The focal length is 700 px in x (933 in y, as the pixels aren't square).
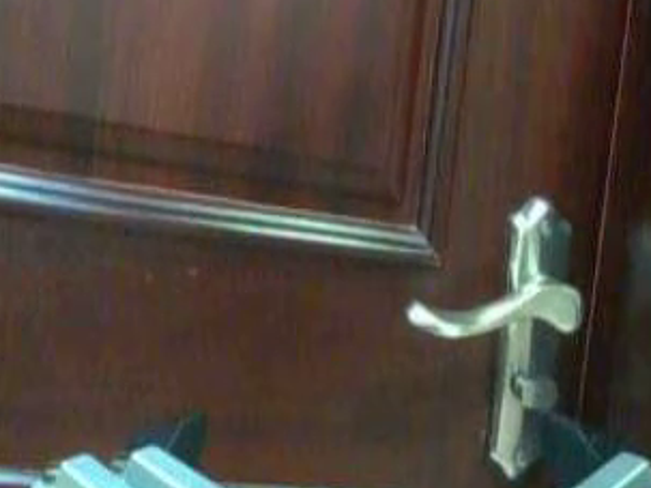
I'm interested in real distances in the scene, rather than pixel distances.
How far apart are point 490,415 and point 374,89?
0.201 meters

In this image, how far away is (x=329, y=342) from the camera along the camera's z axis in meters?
0.500

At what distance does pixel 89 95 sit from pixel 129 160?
0.040 metres

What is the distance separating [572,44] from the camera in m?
0.501

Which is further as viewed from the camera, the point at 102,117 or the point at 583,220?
the point at 583,220

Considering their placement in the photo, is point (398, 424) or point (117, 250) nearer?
point (117, 250)

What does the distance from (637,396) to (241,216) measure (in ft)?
0.922

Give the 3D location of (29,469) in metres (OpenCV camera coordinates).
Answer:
(-0.195, 0.111, 0.476)

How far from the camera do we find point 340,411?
0.508 m

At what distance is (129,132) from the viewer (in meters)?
0.460

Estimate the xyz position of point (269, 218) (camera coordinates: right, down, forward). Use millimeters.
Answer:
(-37, -14, 481)

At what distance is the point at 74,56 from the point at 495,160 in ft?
0.954

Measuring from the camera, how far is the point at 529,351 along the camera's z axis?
1.658 feet

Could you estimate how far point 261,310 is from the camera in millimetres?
488

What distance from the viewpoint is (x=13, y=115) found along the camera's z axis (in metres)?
0.446

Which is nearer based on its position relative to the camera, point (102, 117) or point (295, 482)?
point (102, 117)

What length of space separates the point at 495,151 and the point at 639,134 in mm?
99

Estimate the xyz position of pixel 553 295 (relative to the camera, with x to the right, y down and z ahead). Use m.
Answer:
(0.154, 0.025, 0.473)

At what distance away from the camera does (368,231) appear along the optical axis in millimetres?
494

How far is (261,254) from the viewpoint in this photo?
0.483 meters

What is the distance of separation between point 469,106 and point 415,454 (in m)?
0.194
